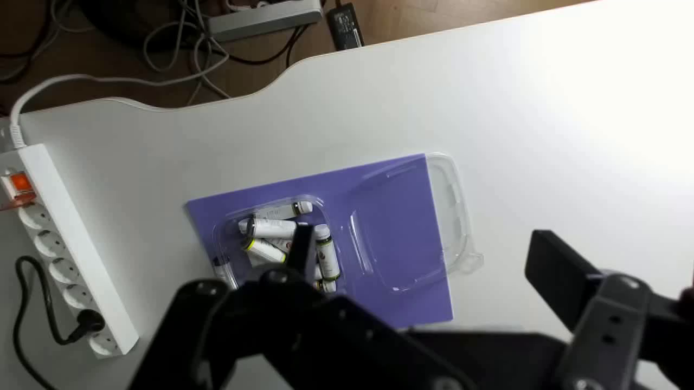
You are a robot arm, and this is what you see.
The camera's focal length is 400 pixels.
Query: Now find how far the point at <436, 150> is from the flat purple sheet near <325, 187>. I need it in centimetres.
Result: Around 15.2 cm.
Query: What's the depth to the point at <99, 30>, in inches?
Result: It's about 57.9 in away.
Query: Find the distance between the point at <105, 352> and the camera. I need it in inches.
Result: Roughly 23.8 in.
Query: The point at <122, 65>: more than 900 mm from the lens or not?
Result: yes
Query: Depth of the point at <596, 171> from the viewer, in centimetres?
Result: 51.1 cm, roughly.
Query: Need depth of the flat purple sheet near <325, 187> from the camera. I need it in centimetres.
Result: Estimated at 53.0 cm.
